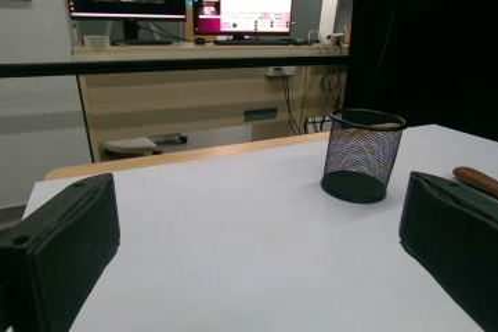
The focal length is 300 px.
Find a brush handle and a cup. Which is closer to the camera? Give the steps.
Brush handle: pixel (484, 183), depth ~ 39.1 cm
Cup: pixel (363, 157), depth ~ 34.7 cm
Depths: 34.7 < 39.1
Answer: cup
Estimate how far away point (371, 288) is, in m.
0.245
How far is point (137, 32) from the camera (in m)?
1.744
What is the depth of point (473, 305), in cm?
6.8
